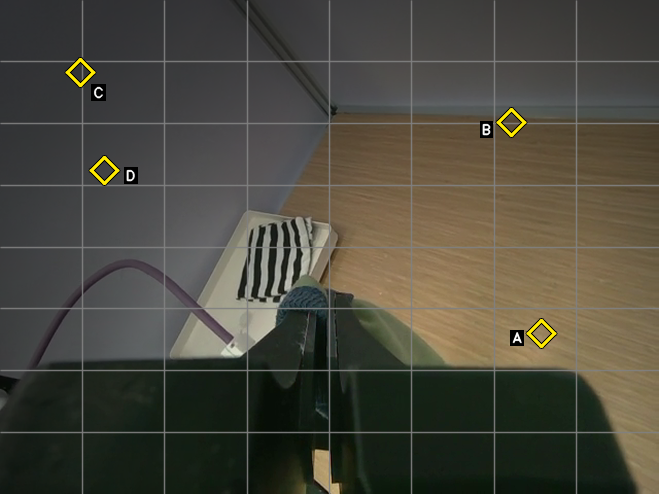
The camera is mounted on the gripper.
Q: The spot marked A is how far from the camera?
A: approximately 53.8 cm
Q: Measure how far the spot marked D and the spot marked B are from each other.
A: approximately 74.5 cm
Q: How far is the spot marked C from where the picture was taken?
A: approximately 67.4 cm
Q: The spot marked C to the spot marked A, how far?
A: approximately 82.9 cm
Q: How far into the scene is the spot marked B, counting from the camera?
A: approximately 71.5 cm
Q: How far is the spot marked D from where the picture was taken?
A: approximately 73.8 cm
